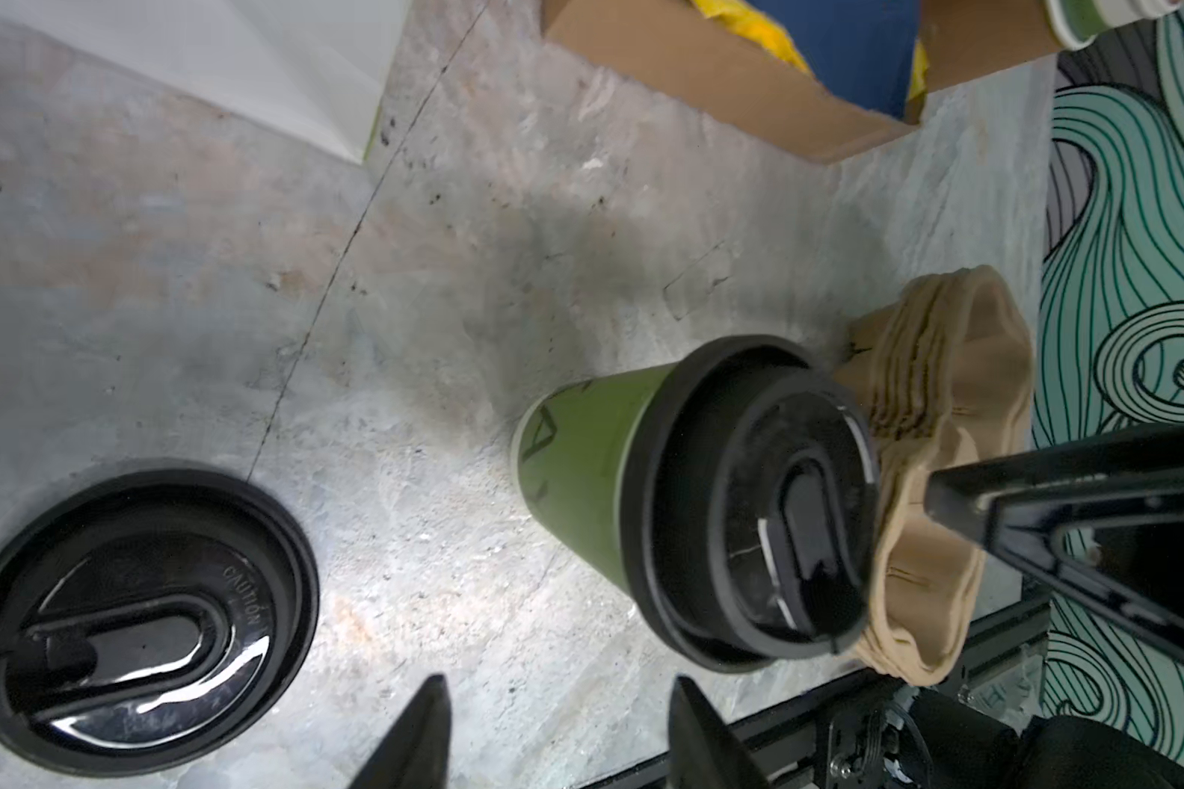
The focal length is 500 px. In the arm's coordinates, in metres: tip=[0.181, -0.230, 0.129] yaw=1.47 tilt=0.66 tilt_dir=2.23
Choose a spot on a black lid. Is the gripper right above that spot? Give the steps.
Black lid: at (746, 534)
Spot straight below the gripper: (401, 540)
Error right in the image: about 0.055 m
Error up in the image: about 0.022 m
Image right, in the arm's axes = (cos(yaw), sin(yaw)) = (cos(1.47), sin(1.47)) = (0.101, 0.995)
Image up, in the arm's axes = (-sin(yaw), cos(yaw)) = (-0.995, 0.101)
Move = error right * image right + error up * image up = 0.055 * (0.101, 0.995) + 0.022 * (-0.995, 0.101) = (-0.016, 0.057) m
Target = tip + move = (0.181, -0.230) + (-0.016, 0.057) = (0.165, -0.173) m
Length of the move = sqrt((-0.016)^2 + 0.057^2) = 0.059 m
Lined up (within 0.02 m)? 0.059 >= 0.02, so no
